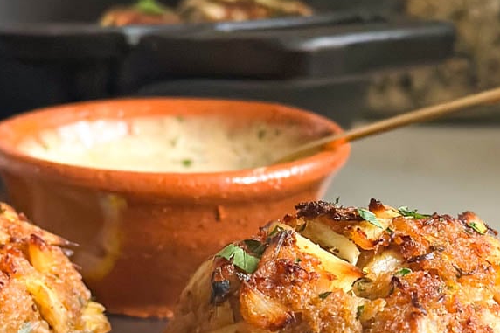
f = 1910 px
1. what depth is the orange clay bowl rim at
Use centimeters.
approx. 43.5 centimetres
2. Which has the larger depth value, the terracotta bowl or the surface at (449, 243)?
the terracotta bowl
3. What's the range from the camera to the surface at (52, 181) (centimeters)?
approx. 44.2 centimetres
